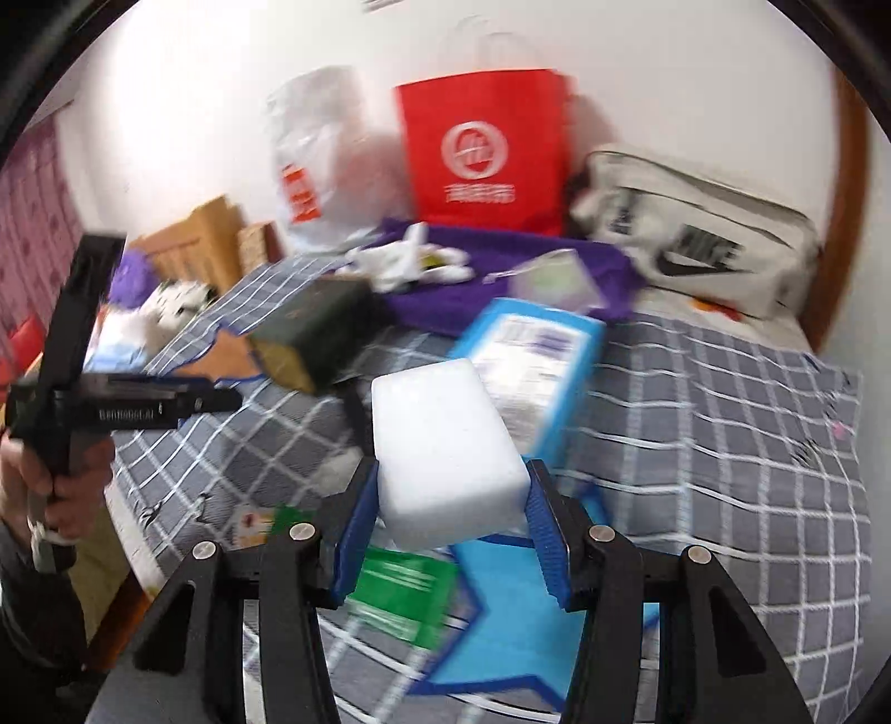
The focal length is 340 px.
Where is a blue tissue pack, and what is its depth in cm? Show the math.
Position in the image: (534, 357)
Edges: (452, 350), (583, 396)
Size in pixels = sqrt((583 - 452)^2 + (396 - 350)^2) = 139 px
Actual size ≈ 9.3 cm
Distance from the camera = focal length * actual size / size in pixels = 340 * 9.3 / 139 = 22.7 cm
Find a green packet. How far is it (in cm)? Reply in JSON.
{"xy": [400, 590], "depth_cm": 16.7}
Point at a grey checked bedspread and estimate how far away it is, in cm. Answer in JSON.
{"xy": [723, 424], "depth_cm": 21.9}
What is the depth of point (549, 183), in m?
0.382
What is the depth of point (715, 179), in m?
0.285
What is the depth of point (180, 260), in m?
1.022
